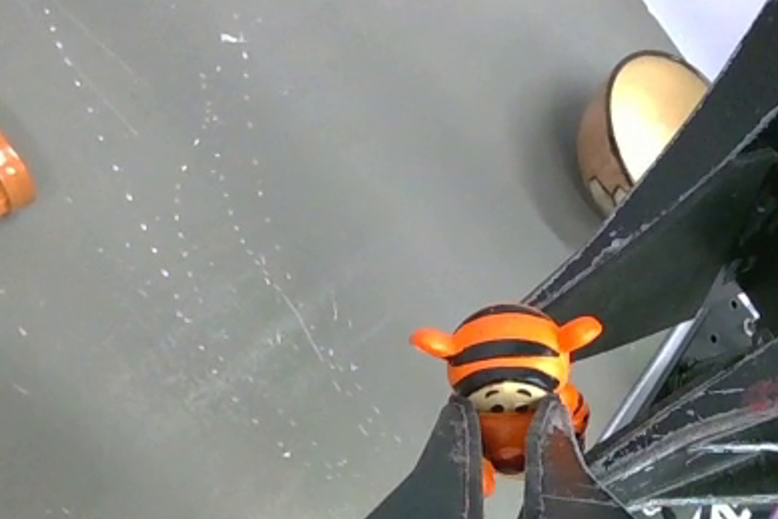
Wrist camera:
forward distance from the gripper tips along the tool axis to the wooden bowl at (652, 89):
36.7cm
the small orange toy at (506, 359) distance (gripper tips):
1.7cm
